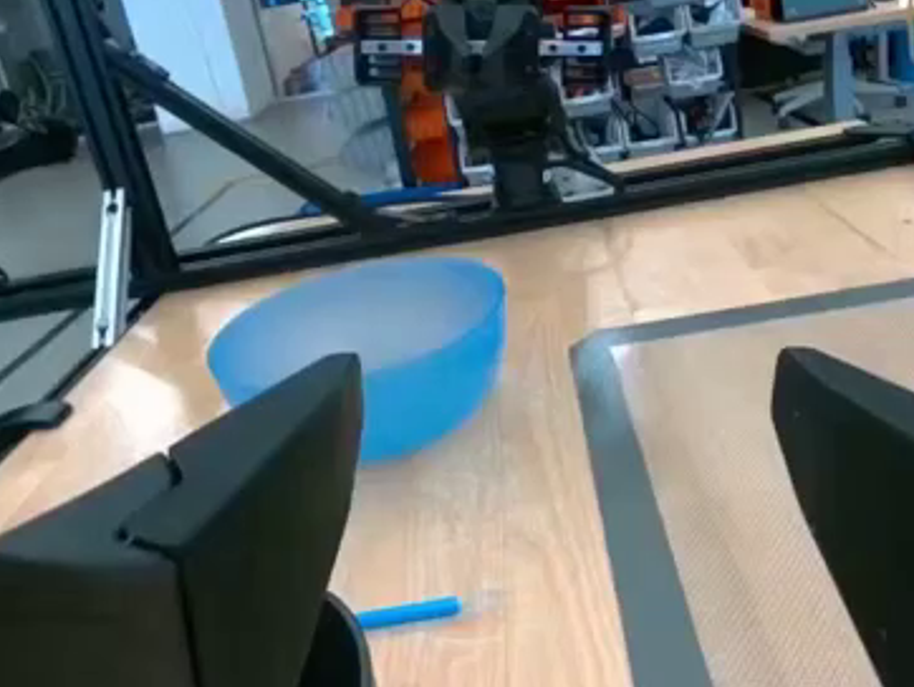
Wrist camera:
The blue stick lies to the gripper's left.
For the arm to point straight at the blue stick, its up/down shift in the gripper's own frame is one hundred ninety-eight millimetres down.
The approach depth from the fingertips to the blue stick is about one hundred sixty millimetres.
